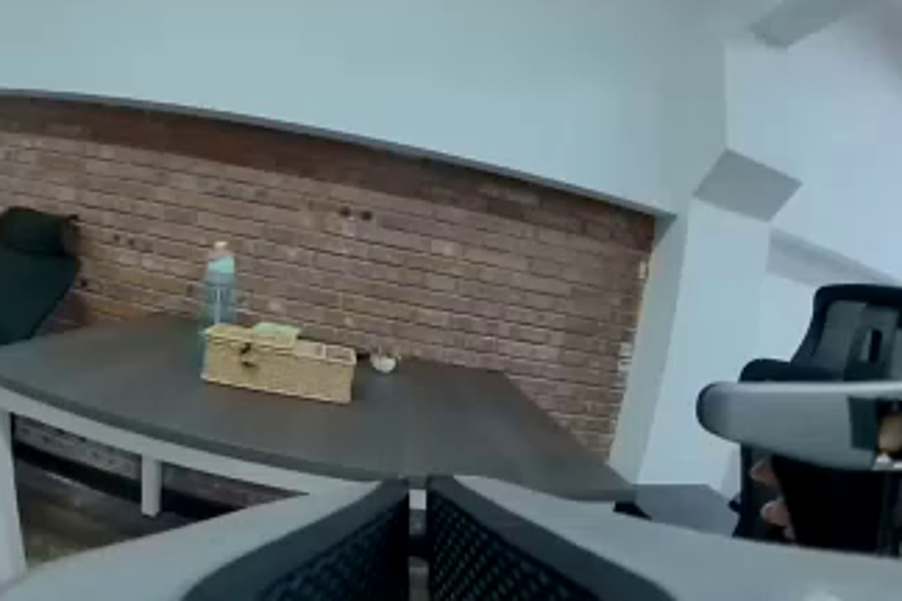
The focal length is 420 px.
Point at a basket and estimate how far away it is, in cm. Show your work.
Position in the image: (285, 365)
Endpoints: (204, 350), (352, 376)
Span in the image = √((352 - 204)² + (376 - 350)²) = 150 px
Real span ≈ 30.9 cm
Distance = focal length · real span / span in the image = 420 · 30.9 / 150 = 86.5 cm
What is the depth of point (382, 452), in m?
0.66
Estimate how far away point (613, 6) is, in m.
1.35
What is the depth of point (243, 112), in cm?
121.2
